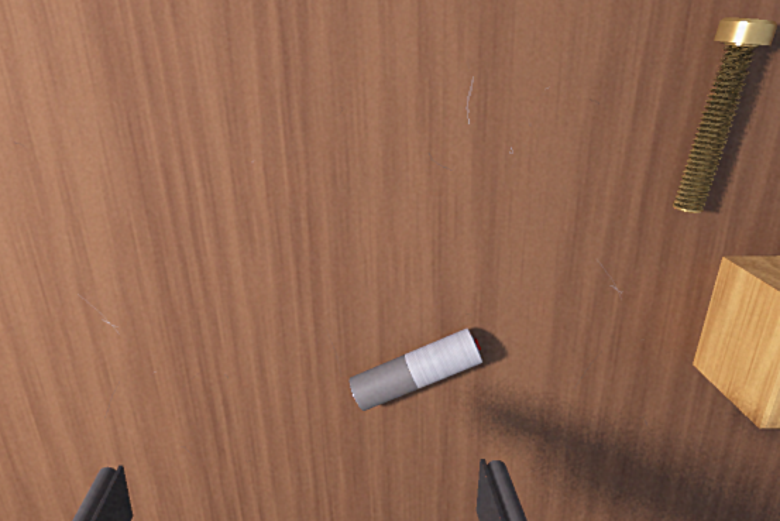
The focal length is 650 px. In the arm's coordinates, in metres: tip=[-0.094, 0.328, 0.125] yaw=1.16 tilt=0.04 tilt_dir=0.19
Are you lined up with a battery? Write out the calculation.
Battery: pixel (415, 369)
Where the gripper would land: (309, 288)
Error right in the picture ≈ 0.039 m
Error up in the picture ≈ -0.029 m
Picture right, in the arm's axes = (cos(yaw), sin(yaw)) = (cos(1.16), sin(1.16)) = (0.399, 0.917)
Picture up, in the arm's axes = (-sin(yaw), cos(yaw)) = (-0.917, 0.399)
Move = error right × picture right + error up × picture up = 0.039 × (0.399, 0.917) + (-0.029) × (-0.917, 0.399) = (0.042, 0.024) m
Goal = tip + move = (-0.094, 0.328) + (0.042, 0.024) = (-0.052, 0.352) m
Distance to move = √(0.042² + 0.024²) = 0.048 m
Lined up (within 0.02 m)? 0.048 ≥ 0.02, so no
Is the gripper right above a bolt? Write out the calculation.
Bolt: pixel (721, 108)
Where the gripper would land: (309, 288)
Error right in the picture ≈ 0.134 m
Error up in the picture ≈ 0.061 m
Picture right, in the arm's axes = (cos(yaw), sin(yaw)) = (cos(1.16), sin(1.16)) = (0.399, 0.917)
Picture up, in the arm's axes = (-sin(yaw), cos(yaw)) = (-0.917, 0.399)
Move = error right × picture right + error up × picture up = 0.134 × (0.399, 0.917) + 0.061 × (-0.917, 0.399) = (-0.002, 0.147) m
Goal = tip + move = (-0.094, 0.328) + (-0.002, 0.147) = (-0.096, 0.475) m
Distance to move = √((-0.002)² + 0.147²) = 0.147 m
Lined up (within 0.02 m)? 0.147 ≥ 0.02, so no
